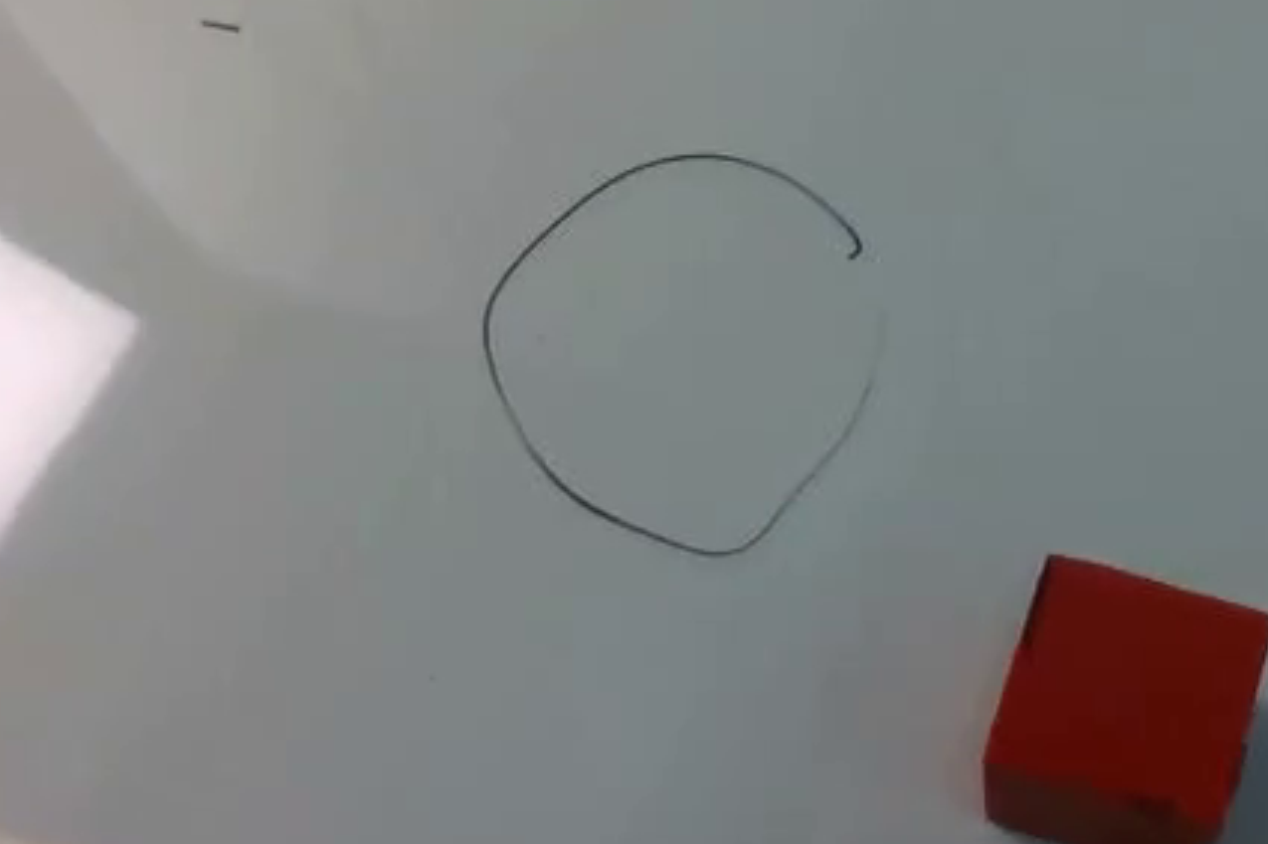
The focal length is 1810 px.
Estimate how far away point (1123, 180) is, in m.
0.488
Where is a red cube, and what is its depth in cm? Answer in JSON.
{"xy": [1114, 756], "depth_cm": 36.3}
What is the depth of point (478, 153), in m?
0.516
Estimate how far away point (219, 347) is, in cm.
49.8
